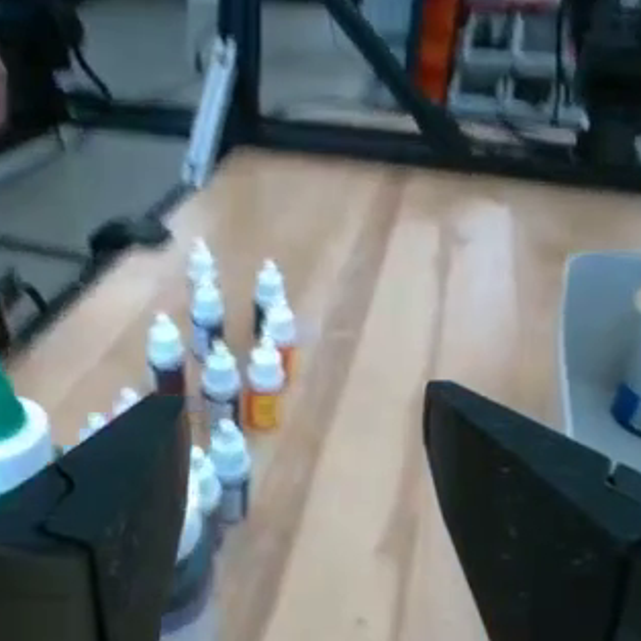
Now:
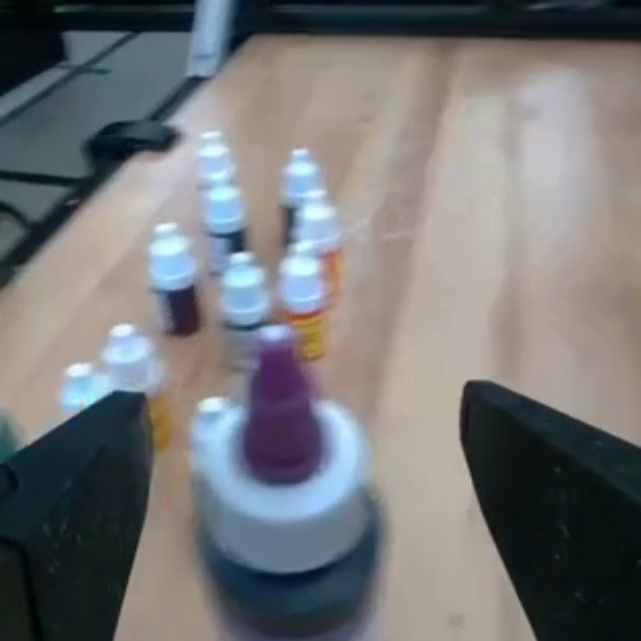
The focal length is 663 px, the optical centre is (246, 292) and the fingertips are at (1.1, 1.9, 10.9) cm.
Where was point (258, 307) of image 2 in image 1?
[231, 386]
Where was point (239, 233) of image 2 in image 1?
[219, 326]
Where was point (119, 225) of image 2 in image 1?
[119, 309]
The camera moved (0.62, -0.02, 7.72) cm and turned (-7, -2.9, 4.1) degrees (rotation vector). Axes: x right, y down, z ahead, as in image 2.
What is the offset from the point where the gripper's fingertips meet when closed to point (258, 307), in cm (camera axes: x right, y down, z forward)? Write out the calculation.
Match in image 1: (231, 386)
Lens distortion: small
With the camera's turn undone = (231, 386) rotated by (7, 2.9, -4.1) degrees = (268, 304)
Parallax in x = 268 − 258 = 10 px
Pixels from centre = 268 − 246 = 22 px
Depth = (focal length × move right − pixels from centre × move ahead) / parallax = (663 × 0.62 − 22 × 7.72) / 10 = (411.06 − 169.84) / 10 = 241.22 / 10 = 24.1 cm
Right of the camera = (x − centre x) × depth / focal length = (258 − 246) × 24.1 / 663 = 0.4 cm
Down from the camera = (y − centre y) × depth / focal length = (307 − 292) × 24.1 / 663 = 0.5 cm
From the fingertips = (right, down, depth) − fingertips = (0.4, 0.5, 24.1) − (1.1, 1.9, 10.9) = (-0.7, -1.4, 13.2) cm
Between the fingers? no
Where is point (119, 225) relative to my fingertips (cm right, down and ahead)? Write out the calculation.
Match in image 1: (119, 309)
Lens distortion: small
With the camera's turn undone = (119, 309) rotated by (7, 2.9, -4.1) degrees = (152, 236)
Parallax in x = 152 − 119 = 33 px
Pixels from centre = 152 − 246 = -94 px
Depth = (focal length × move right − pixels from centre × move ahead) / parallax = (663 × 0.62 − (-94) × 7.72) / 33 = (411.06 − (-725.68)) / 33 = 1136.74 / 33 = 34.4 cm
Right of the camera = (x − centre x) × depth / focal length = (119 − 246) × 34.4 / 663 = -6.6 cm
Down from the camera = (y − centre y) × depth / focal length = (225 − 292) × 34.4 / 663 = -3.5 cm
From the fingertips = (right, down, depth) − fingertips = (-6.6, -3.5, 34.4) − (1.1, 1.9, 10.9) = (-7.7, -5.4, 23.5) cm
Between the fingers? no
